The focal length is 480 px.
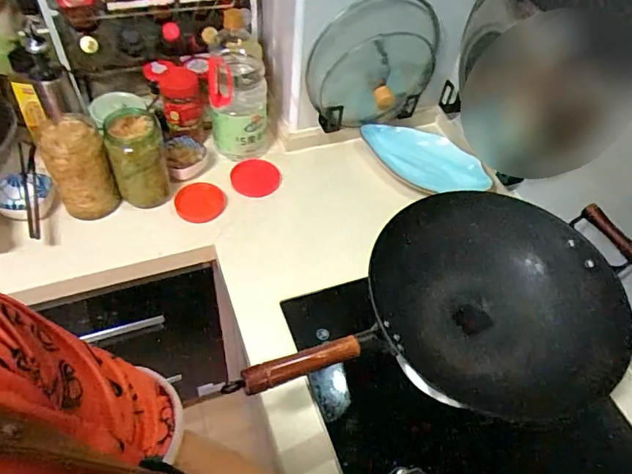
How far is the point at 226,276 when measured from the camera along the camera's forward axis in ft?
2.980

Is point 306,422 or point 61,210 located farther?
point 61,210

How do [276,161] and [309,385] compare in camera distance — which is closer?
[309,385]

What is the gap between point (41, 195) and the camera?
0.883 metres

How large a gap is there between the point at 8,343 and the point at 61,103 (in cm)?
73.8

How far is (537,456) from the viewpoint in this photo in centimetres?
66.1

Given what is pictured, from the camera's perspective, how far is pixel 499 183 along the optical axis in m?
0.939

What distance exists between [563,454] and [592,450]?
3.6cm

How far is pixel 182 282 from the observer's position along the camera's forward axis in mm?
989

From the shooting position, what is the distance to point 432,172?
100.7 centimetres

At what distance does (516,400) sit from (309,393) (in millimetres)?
304

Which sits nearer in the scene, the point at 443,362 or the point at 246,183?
the point at 443,362

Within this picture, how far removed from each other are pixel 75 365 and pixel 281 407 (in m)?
0.439

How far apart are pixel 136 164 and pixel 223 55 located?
0.870ft

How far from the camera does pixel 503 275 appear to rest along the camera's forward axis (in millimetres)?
765

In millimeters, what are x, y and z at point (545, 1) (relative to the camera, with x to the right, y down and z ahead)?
(381, -391, 794)

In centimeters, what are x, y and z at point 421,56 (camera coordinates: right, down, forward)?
(20.6, -35.0, 93.2)

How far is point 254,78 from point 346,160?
26.0 cm

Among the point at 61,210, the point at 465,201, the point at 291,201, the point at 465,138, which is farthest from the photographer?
the point at 465,138

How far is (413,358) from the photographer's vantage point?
740mm

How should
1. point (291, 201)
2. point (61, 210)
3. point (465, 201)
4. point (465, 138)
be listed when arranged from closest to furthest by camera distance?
point (465, 201), point (61, 210), point (291, 201), point (465, 138)

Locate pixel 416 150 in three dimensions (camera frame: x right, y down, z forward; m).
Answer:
(0.214, -0.183, 1.018)

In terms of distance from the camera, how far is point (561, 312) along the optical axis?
0.734 m
